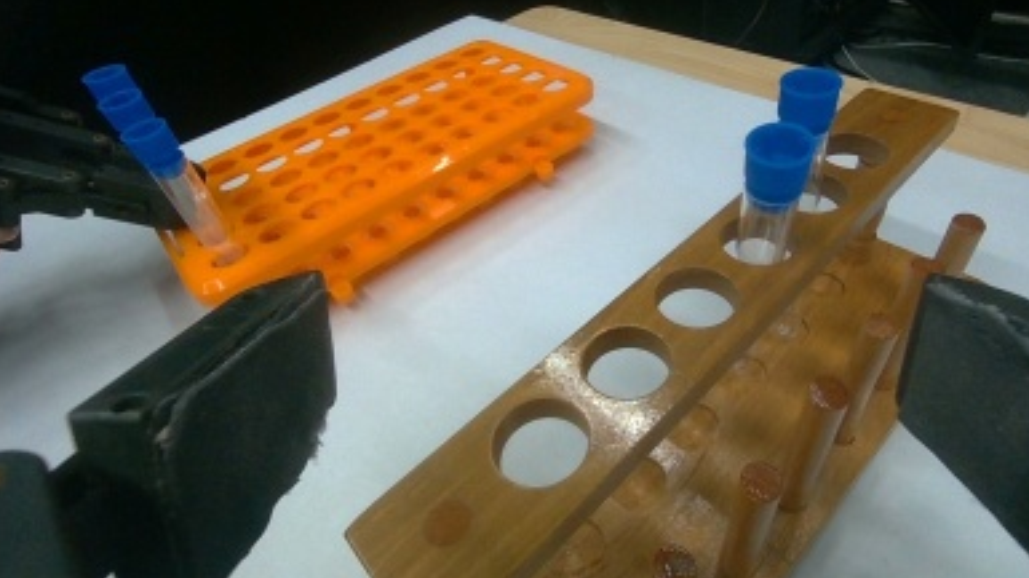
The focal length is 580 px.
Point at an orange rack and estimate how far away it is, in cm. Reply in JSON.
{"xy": [338, 188], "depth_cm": 29.7}
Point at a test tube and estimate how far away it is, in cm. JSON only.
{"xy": [779, 143], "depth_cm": 14.6}
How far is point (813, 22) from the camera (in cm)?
161.3
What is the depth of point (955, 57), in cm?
166.5
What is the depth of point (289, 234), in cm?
27.5
